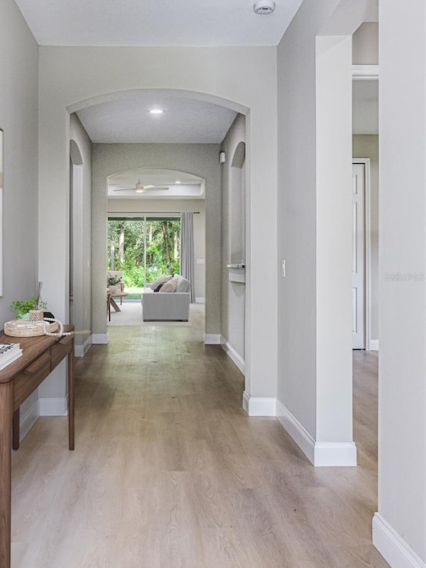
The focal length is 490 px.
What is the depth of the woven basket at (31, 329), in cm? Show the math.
Edges: (3, 328), (58, 328)
Physical span ≈ 27.6 cm
Span in pixels = 58 − 3 = 55 px
Distance from the camera = focal length × physical span / span in pixels = 490 × 27.6 / 55 = 245.9 cm
